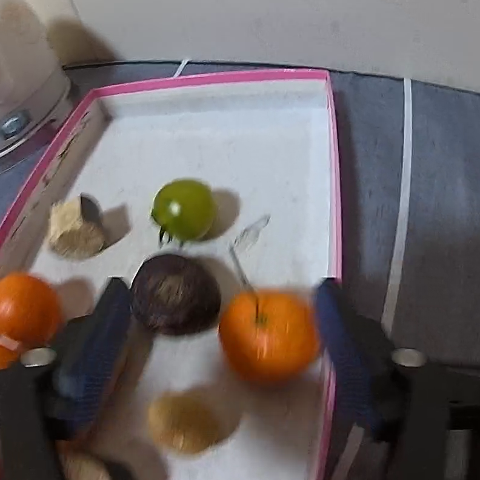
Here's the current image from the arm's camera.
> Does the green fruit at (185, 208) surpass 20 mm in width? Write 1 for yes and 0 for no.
1
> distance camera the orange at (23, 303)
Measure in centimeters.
14.7
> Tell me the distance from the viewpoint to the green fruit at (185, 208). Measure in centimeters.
17.9
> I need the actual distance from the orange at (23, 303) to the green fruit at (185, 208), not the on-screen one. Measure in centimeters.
9.1
